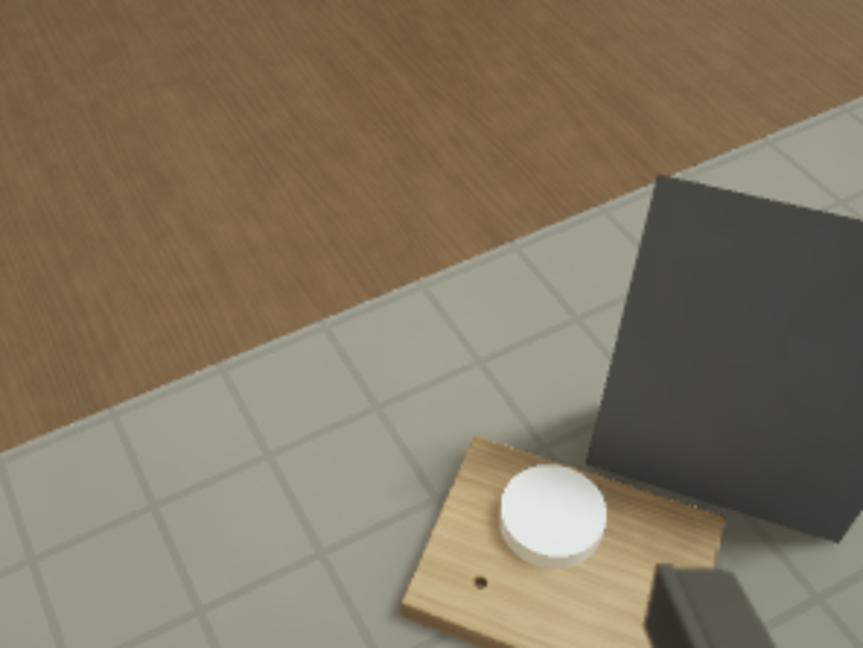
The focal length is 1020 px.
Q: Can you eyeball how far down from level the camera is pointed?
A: ~50 degrees
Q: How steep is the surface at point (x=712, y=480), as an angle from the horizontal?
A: ~90 degrees
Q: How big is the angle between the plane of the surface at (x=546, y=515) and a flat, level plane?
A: ~0 degrees
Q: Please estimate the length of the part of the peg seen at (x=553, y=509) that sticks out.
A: ~10 millimetres
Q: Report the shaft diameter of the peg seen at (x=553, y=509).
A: ~37 millimetres
